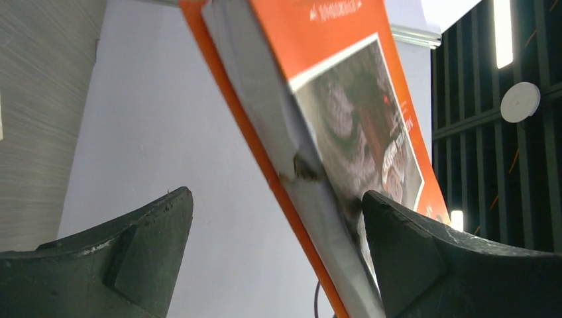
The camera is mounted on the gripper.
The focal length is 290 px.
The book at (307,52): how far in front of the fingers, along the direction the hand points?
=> Something like 3 centimeters.
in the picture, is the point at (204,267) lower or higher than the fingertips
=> The point at (204,267) is lower in the picture.
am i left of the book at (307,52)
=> yes
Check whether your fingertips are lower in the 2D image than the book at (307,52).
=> Yes.
